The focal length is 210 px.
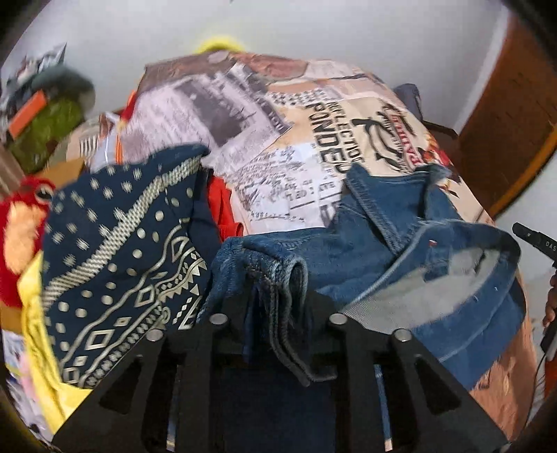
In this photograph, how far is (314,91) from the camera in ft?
1.31

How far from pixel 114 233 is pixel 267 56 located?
53.6 cm

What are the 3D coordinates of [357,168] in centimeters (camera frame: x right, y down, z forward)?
(8.8, -6.3, 22.3)

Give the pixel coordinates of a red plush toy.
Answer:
(17,223)

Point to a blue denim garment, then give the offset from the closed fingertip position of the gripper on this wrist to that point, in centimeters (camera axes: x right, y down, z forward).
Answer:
[390,244], offset (10.8, -1.6, 5.6)

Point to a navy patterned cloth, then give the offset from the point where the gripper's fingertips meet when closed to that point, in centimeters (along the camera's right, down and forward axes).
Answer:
(118, 258), offset (-13.6, -0.6, 1.2)

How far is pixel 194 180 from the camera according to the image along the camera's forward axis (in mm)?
192

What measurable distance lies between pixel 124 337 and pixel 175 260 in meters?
0.07

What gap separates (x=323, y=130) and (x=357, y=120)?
0.244ft

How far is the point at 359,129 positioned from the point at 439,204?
210 mm

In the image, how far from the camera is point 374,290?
0.544 feet

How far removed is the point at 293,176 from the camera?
11.08 inches

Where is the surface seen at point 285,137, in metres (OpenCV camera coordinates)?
(0.012, -0.158, 0.366)

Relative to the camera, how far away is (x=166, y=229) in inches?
6.13

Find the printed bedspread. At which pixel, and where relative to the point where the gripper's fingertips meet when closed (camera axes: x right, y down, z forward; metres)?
[313,115], offset (0.067, -0.246, 0.242)

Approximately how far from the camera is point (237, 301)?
0.283 ft

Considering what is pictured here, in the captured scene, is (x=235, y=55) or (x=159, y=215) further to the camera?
(x=235, y=55)

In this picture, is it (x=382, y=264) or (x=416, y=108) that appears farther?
(x=416, y=108)

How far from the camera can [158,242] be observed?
0.15 metres

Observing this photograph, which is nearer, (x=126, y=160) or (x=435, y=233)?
(x=435, y=233)

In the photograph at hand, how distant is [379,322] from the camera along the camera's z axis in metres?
0.15
